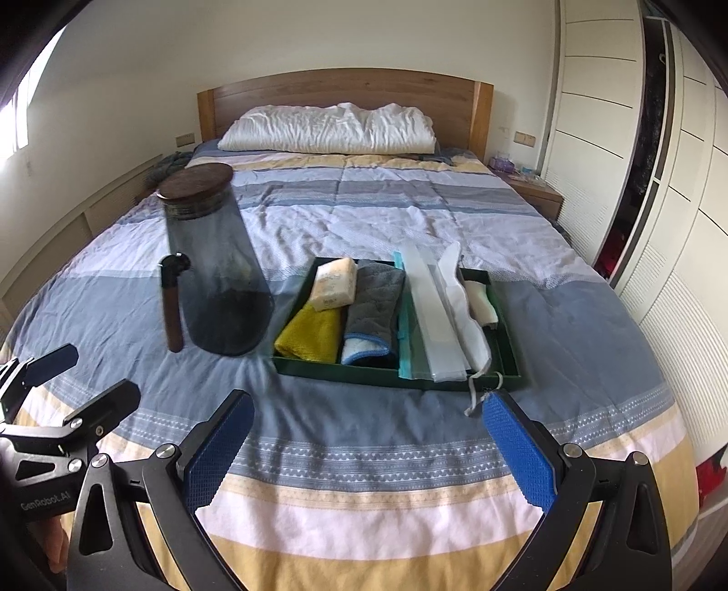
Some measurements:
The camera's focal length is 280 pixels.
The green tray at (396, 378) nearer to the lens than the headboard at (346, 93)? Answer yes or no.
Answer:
Yes.
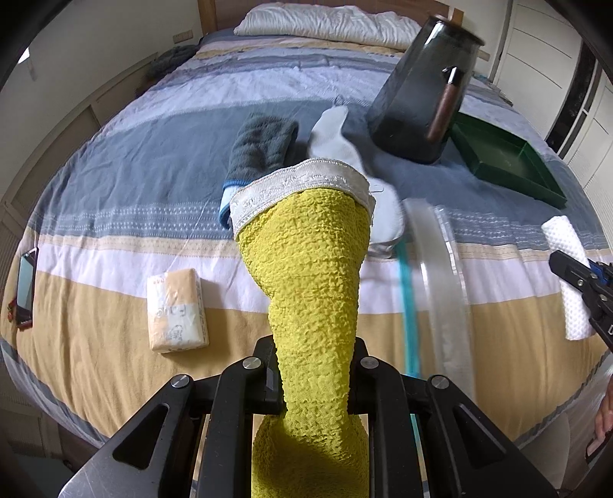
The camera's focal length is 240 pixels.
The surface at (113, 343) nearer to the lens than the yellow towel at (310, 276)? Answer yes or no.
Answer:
No.
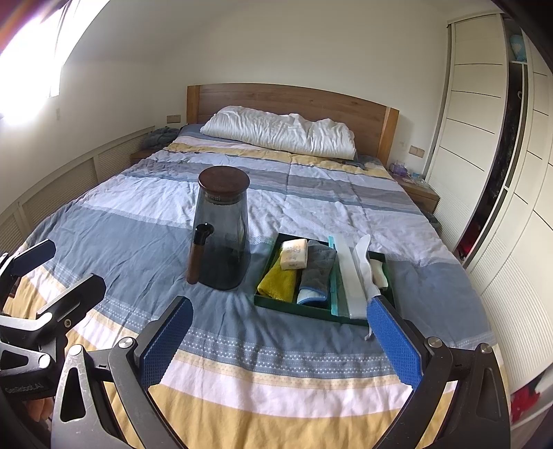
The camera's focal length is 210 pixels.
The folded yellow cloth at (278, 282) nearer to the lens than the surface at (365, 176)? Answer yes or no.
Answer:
Yes.
